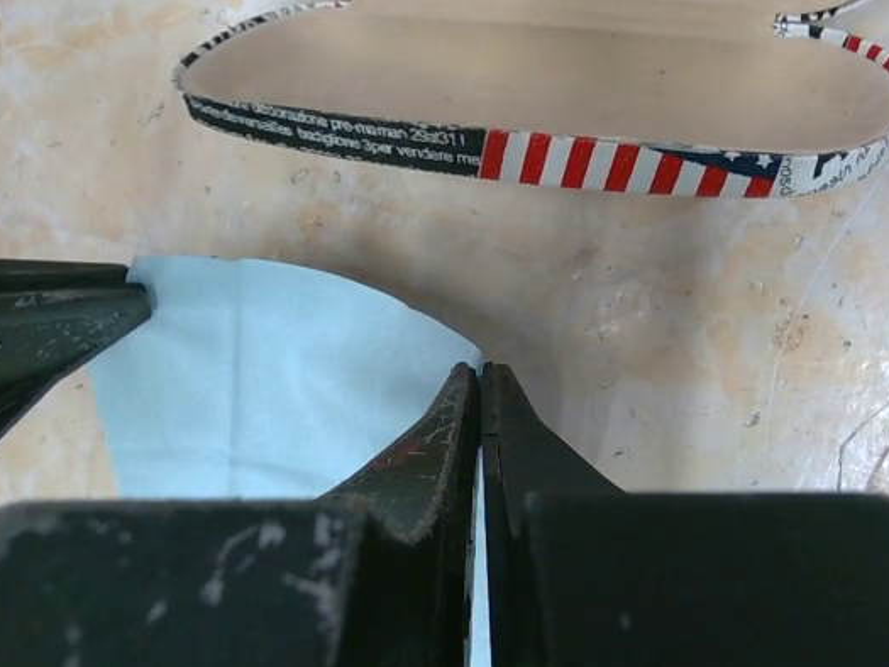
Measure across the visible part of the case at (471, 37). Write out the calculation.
True size ≈ 15.4 cm
Edge pixels: (217, 37), (857, 37)
Apparent size = 857 - 217 = 640 px
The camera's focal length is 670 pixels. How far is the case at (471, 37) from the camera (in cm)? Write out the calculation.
Depth = focal length * true size / apparent size = 670 * 15.4 / 640 = 16.1 cm
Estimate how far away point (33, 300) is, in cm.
14.4
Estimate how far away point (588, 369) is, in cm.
17.2
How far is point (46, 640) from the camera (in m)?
0.029
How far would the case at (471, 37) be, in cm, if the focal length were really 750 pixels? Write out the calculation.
Depth = focal length * true size / apparent size = 750 * 15.4 / 640 = 18.0 cm
